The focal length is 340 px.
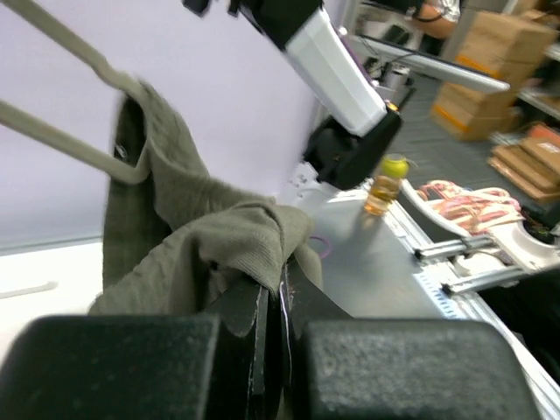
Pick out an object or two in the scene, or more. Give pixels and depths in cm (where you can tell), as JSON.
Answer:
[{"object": "cloth", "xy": [210, 236], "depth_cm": 11.7}, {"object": "hanger bars", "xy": [70, 140]}]

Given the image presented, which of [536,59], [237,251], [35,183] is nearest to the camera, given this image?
[237,251]

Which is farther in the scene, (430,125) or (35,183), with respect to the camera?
(430,125)

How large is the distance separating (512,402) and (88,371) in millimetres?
38

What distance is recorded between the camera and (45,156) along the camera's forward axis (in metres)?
0.646

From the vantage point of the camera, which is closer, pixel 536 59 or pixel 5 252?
pixel 5 252

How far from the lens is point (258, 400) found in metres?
0.069

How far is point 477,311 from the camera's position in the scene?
756 millimetres

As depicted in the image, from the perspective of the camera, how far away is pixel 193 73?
0.646 m

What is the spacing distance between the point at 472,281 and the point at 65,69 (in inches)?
36.64

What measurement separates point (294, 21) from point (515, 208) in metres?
1.081

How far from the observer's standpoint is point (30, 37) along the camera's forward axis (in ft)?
1.685

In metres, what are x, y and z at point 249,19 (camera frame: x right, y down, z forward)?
(-0.028, -0.175, 0.306)

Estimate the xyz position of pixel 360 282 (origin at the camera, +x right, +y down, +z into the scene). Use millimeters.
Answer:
(177, 156, 767)

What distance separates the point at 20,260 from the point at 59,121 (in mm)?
290

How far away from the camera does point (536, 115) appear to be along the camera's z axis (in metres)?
3.316

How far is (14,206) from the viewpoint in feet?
2.272

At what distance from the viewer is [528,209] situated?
35.08 inches
